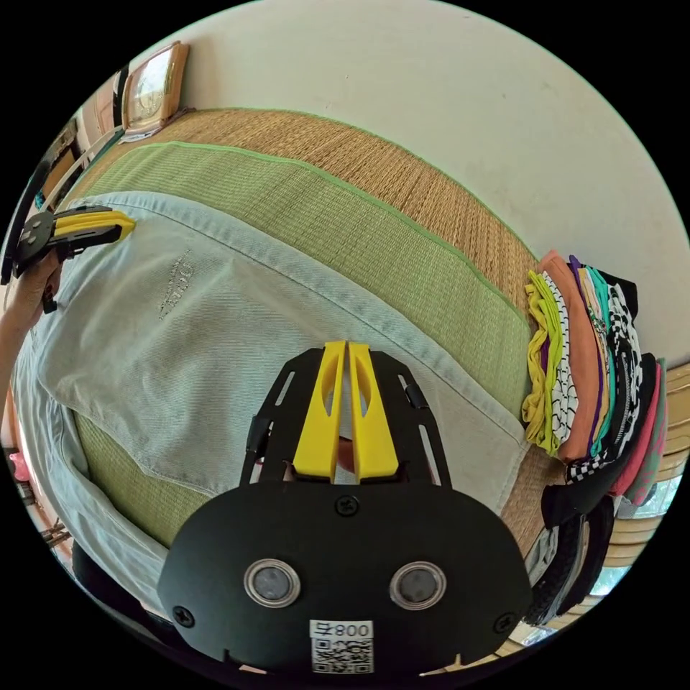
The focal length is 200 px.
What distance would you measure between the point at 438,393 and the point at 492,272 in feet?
0.741

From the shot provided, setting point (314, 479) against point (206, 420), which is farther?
point (206, 420)

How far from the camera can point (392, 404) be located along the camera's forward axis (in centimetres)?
8.0

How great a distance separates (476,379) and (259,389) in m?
0.220

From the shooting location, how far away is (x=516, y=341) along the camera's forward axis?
228 mm

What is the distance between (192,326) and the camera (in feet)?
0.462

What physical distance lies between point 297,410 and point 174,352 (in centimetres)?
13.9

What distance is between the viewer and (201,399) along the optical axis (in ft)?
0.438

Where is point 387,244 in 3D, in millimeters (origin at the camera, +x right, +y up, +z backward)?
(49, 117, -203)

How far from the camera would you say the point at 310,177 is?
19.5 cm

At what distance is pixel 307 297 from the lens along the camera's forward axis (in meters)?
0.168

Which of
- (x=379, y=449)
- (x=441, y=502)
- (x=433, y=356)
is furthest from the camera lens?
(x=433, y=356)

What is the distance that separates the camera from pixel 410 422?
2.87 inches

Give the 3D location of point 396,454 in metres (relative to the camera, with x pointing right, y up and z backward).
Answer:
(0.018, -0.036, -0.062)

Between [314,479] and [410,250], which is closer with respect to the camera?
[314,479]

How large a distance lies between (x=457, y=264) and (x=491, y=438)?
0.707 ft

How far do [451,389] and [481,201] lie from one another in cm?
39.0

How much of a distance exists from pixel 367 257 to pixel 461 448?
218 millimetres

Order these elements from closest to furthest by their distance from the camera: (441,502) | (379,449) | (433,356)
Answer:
(441,502)
(379,449)
(433,356)

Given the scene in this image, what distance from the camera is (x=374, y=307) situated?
0.178 meters

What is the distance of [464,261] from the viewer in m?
0.227

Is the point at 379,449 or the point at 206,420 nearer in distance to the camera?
the point at 379,449

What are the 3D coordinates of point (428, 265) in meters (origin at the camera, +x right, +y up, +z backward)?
(0.098, 0.097, -0.210)
